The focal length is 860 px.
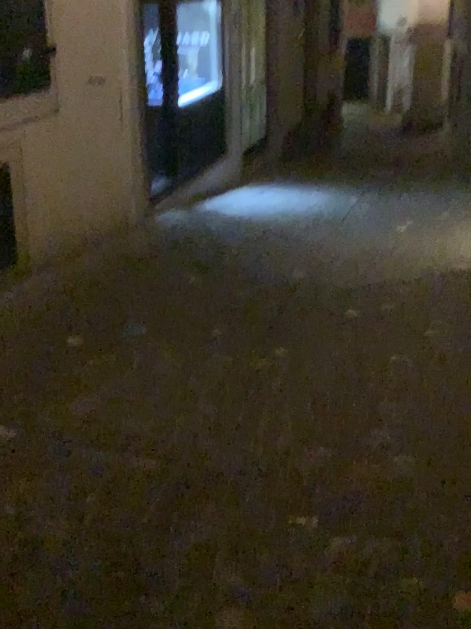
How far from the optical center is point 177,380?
3.86 meters

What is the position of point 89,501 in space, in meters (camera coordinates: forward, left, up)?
(2.87, 0.48, -0.61)

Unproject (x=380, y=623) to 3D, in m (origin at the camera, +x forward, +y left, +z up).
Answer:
(2.28, -0.38, -0.81)

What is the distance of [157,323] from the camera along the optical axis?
4.21m

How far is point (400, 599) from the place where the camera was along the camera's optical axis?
2.35 m

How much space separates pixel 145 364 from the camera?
3973 millimetres

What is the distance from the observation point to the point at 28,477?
9.87ft

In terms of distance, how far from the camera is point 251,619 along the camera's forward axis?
2302 mm

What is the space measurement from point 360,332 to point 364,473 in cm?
132

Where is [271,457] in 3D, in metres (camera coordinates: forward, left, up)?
(3.18, -0.13, -0.52)

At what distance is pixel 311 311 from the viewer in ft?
14.7

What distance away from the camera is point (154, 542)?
268 centimetres

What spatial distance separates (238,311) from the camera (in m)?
4.43
